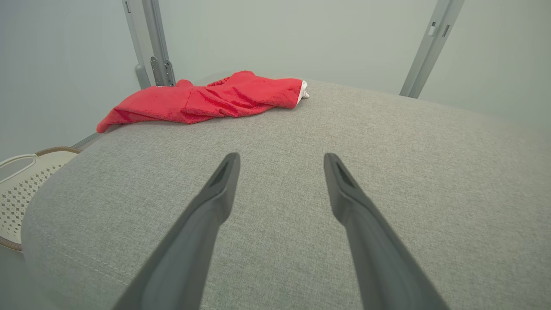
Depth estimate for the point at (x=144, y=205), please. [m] The depth is 0.200 metres.
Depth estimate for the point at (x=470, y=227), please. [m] The depth is 0.196 metres.
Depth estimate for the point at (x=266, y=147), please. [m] The depth is 0.266 metres.
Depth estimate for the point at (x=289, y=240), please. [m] The depth is 0.184 metres.
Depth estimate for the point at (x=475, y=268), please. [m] The depth is 0.170 metres.
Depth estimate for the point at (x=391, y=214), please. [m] The depth is 0.205 metres.
